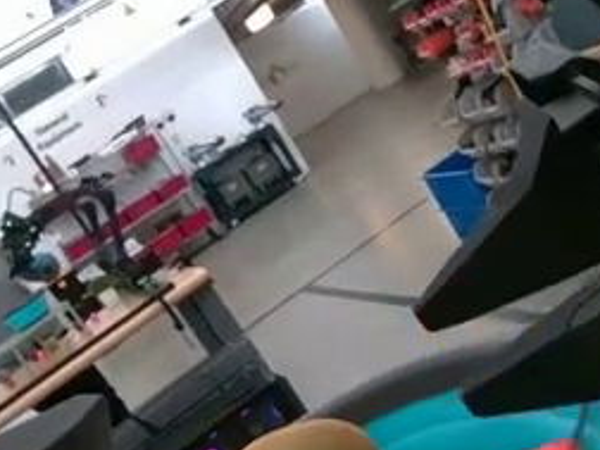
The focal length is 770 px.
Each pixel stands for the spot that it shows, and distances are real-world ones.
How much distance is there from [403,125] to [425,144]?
0.242 m

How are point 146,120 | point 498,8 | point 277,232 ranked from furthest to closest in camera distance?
point 277,232, point 146,120, point 498,8

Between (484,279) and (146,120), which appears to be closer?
(484,279)

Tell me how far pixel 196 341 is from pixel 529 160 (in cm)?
302.0

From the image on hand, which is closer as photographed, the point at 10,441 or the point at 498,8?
the point at 10,441

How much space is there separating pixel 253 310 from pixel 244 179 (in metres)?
0.890

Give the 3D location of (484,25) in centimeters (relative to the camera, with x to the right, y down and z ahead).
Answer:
(70.8, -76.2, 305.1)

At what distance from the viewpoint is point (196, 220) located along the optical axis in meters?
5.132

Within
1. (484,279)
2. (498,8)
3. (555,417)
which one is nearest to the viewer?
(484,279)

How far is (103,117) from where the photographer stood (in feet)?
16.137

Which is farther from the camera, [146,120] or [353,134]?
[353,134]

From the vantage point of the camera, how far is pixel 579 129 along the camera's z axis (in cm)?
24.0

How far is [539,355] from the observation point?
197 millimetres

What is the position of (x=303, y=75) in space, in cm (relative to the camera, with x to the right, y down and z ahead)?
(2.1, -100.9, 538.1)

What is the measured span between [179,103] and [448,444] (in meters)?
4.890

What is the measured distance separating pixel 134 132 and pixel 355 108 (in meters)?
1.625

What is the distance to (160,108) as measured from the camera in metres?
5.016

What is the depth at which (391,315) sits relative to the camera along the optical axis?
12.422 feet

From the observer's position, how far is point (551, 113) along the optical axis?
0.248 metres

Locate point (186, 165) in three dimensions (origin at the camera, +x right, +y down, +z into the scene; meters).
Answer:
(-0.742, -0.380, 5.114)

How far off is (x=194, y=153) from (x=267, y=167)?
1.650 ft

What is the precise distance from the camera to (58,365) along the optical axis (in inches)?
103.34

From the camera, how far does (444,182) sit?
4.133 m
